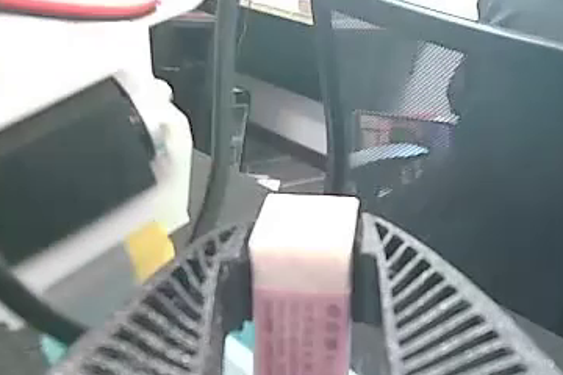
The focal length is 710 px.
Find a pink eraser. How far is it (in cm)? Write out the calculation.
Pixel: (301, 357)
Edge pixels: (255, 343), (349, 348)
Size in pixels = √((349 − 255)² + (348 − 343)²) = 94 px
Actual size ≈ 1.6 cm
Depth = focal length × actual size / size in pixels = 710 × 1.6 / 94 = 12.1 cm
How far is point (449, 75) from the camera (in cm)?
69.7
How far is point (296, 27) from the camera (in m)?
2.218
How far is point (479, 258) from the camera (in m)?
0.699
